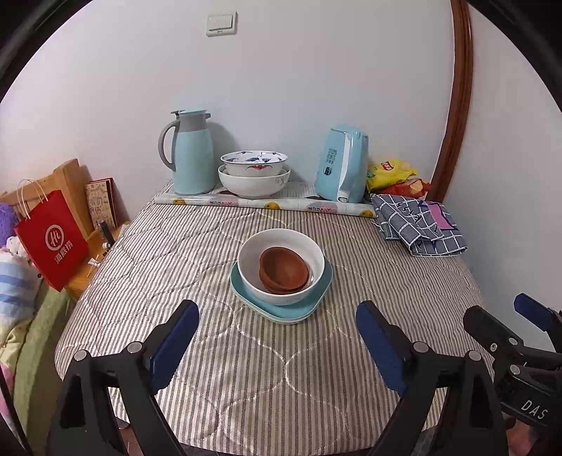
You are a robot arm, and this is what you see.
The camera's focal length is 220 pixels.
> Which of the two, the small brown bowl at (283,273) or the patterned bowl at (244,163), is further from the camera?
The patterned bowl.
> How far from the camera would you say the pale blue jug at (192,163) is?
Around 52.2 cm.
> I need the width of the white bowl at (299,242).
Around 12.2 cm.
